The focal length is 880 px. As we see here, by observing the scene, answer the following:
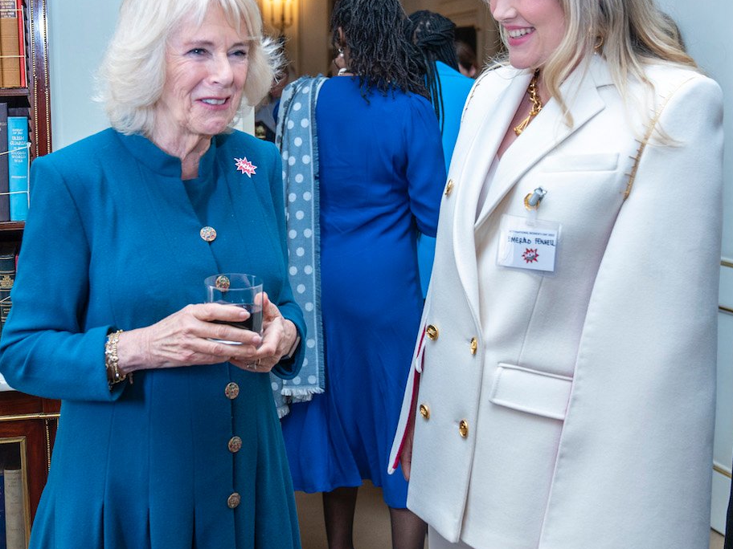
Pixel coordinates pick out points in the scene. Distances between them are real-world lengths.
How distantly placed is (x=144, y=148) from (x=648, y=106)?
790 millimetres

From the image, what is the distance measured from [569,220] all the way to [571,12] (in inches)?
12.4

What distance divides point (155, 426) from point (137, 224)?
32 centimetres

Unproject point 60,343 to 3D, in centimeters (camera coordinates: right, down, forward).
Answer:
(-47, 10, 134)

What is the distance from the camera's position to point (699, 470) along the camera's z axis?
1.32 metres

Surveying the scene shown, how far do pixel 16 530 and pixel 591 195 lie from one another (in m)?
1.91

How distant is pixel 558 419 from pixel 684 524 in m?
0.23

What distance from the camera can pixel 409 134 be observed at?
2.65 m

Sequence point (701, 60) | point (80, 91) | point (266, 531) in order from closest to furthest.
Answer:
point (266, 531)
point (80, 91)
point (701, 60)

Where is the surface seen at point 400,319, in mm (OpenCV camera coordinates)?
(105, 137, 2739)

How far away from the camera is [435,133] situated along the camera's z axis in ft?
8.85

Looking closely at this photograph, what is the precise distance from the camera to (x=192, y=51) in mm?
1419

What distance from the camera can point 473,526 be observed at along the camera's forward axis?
1407 mm

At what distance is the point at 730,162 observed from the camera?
327 centimetres

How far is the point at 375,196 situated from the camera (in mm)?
2689

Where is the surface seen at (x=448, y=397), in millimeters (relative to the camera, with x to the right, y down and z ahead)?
(135, 201, 1459)

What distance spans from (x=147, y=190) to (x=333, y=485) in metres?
1.67

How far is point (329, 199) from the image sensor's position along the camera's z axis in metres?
2.74

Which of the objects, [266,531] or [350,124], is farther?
[350,124]

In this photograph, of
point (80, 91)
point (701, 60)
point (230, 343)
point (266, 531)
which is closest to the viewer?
point (230, 343)

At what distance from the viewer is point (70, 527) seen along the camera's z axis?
140 centimetres

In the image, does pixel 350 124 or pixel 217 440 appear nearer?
pixel 217 440

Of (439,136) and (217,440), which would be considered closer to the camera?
(217,440)
